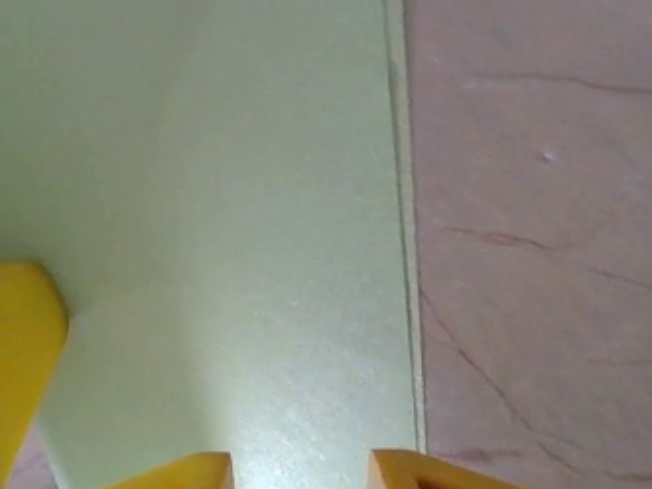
How far off is the point at (625,28) from whoever took this picture?
[a] 8.7 centimeters [b] 4.3 centimeters [c] 6.1 centimeters
c
Please give distance of the point at (335,12) from the point at (152,117).
[a] 3.8 centimeters [b] 8.1 centimeters
a
If you measured straight from the point at (268,54) to the point at (142,16) with a ruler, what would you get (centimeters)?
2.1 centimeters
The point at (420,71) or the point at (152,117): which one is nearer the camera?
[a] the point at (420,71) [b] the point at (152,117)
a
What's the range from the camera to the point at (377,180)?
[a] 8.6 centimeters [b] 5.8 centimeters
a
Check whether the distance from the camera to the point at (335,12) is below 3.2 centimeters.
[a] No [b] Yes
a
Estimate depth: the point at (268,54).
[a] 5.3 centimeters [b] 8.7 centimeters [c] 2.0 centimeters [d] 3.2 centimeters
b
